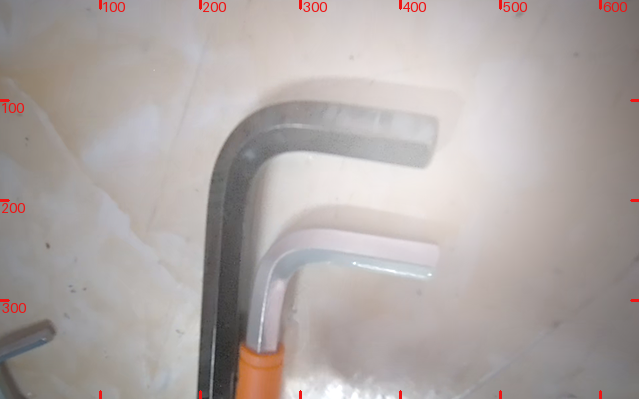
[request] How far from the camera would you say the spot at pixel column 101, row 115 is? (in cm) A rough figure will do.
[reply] approx. 11 cm
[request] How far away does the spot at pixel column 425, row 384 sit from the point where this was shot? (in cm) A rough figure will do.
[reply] approx. 11 cm
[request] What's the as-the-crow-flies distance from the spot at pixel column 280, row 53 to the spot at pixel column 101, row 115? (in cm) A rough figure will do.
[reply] approx. 5 cm
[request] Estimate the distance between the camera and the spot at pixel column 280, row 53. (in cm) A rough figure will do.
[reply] approx. 11 cm
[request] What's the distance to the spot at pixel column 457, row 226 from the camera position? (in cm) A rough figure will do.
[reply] approx. 11 cm
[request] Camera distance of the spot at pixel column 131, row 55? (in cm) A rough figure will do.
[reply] approx. 11 cm
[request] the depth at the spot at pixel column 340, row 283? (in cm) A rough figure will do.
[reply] approx. 11 cm
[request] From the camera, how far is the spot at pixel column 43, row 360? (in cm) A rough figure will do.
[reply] approx. 13 cm
